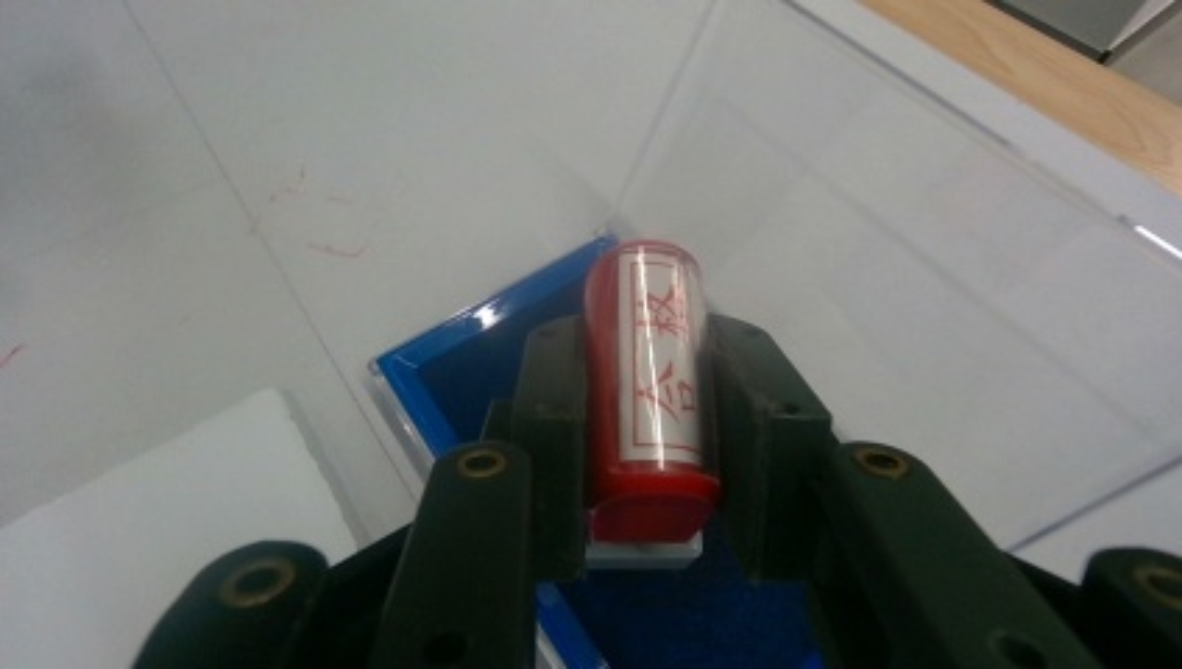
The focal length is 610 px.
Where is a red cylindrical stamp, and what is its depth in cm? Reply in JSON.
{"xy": [650, 436], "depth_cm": 8.5}
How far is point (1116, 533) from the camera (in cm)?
16.8
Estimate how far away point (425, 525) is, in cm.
6.0
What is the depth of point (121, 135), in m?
0.236
